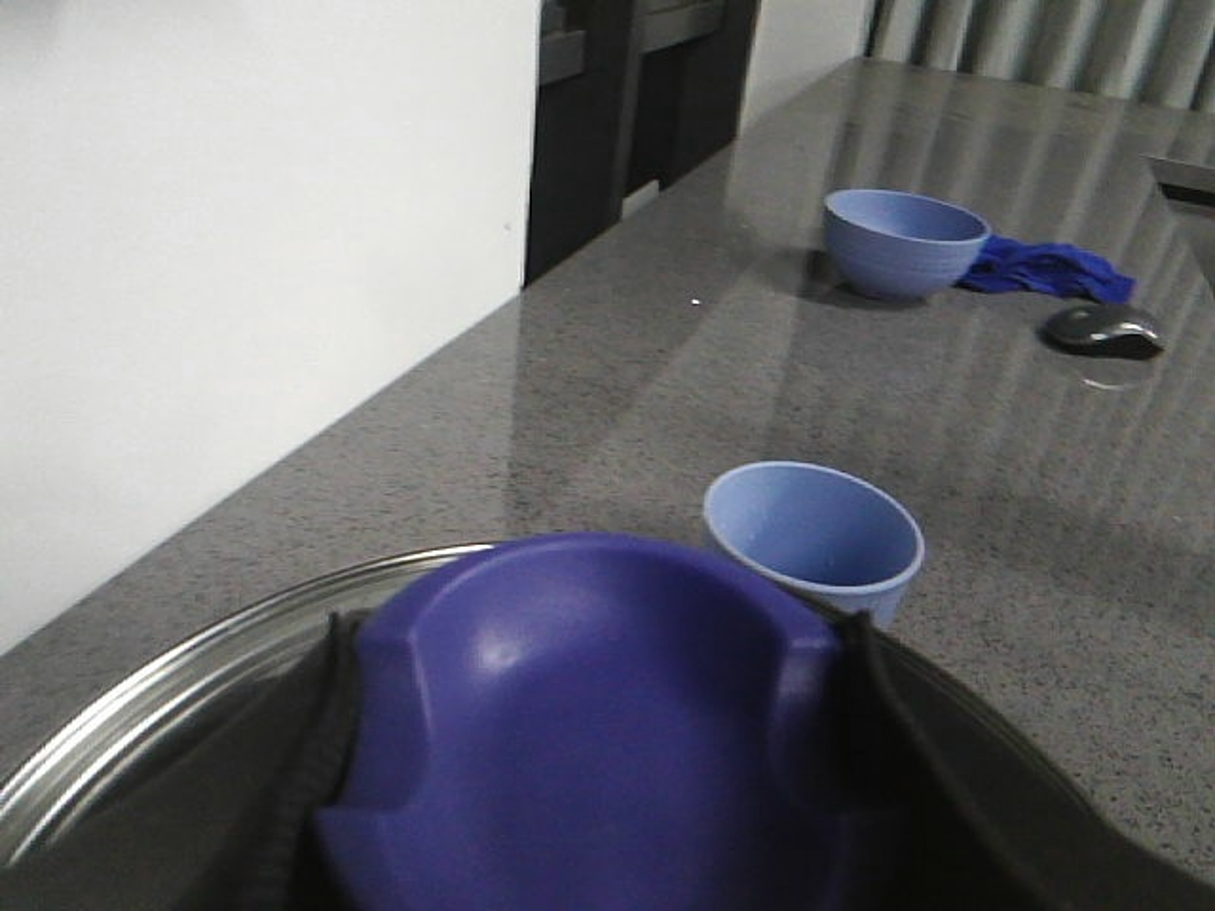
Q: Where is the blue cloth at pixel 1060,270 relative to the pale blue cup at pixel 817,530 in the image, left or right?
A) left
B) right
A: B
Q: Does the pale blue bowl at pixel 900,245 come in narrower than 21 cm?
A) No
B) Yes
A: B
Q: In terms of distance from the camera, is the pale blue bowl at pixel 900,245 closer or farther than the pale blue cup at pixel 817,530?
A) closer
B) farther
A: B
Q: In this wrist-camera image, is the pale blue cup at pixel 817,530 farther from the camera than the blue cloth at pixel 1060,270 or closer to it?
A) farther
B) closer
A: B
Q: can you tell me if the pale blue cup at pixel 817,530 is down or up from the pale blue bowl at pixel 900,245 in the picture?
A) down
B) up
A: A
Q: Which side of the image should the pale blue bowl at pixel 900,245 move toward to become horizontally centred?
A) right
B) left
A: B
